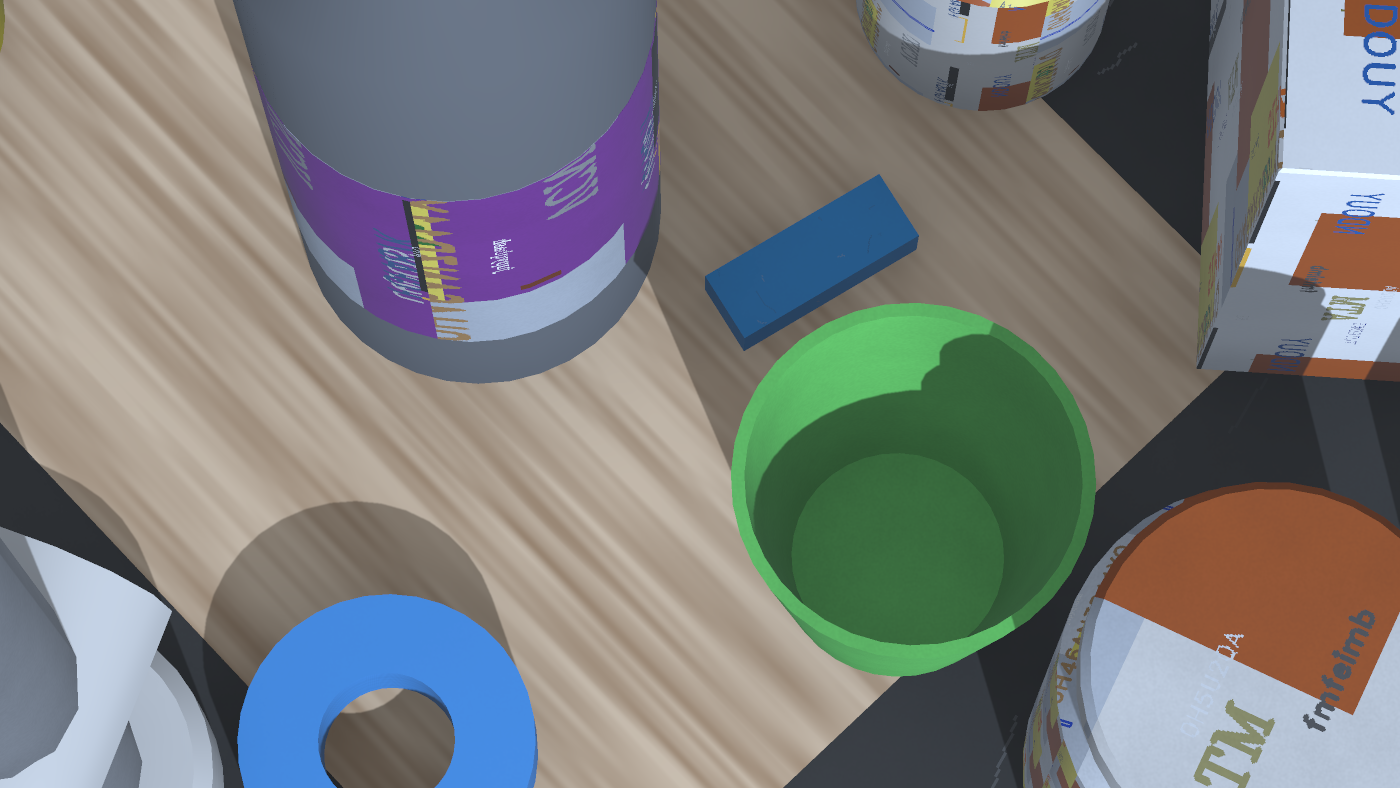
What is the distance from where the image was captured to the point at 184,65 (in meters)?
1.154

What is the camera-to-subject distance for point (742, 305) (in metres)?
1.126

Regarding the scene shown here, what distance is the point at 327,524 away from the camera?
1.126 meters

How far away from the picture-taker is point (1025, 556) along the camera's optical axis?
1.094 metres

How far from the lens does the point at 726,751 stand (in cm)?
111.2

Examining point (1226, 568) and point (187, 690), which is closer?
point (1226, 568)

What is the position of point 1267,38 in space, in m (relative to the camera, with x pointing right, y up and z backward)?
(0.123, 0.077, -1.015)

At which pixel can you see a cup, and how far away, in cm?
(912, 485), 112.4 cm

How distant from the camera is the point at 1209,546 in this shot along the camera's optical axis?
990 mm

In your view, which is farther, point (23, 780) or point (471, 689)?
point (471, 689)

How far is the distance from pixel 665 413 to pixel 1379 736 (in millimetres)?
225

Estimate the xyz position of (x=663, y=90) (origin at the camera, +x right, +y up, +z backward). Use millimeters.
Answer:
(-9, 75, -1153)

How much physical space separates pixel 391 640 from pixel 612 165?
5.77 inches

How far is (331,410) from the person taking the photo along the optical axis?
1.133m

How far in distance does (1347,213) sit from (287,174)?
0.234m

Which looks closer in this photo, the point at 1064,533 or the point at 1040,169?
the point at 1064,533

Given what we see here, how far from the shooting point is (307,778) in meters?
1.091

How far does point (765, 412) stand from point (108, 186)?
0.194 m
